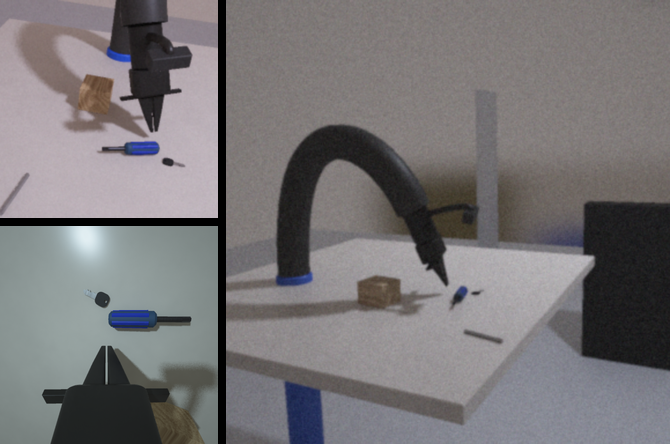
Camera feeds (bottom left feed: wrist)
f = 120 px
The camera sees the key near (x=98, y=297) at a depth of 16.8 cm.
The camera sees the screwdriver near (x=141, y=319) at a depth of 14.7 cm.
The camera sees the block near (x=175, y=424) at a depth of 15.9 cm.
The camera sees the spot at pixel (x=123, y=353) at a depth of 18.6 cm.
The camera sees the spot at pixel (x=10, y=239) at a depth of 17.2 cm.
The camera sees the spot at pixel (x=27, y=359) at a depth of 22.4 cm.
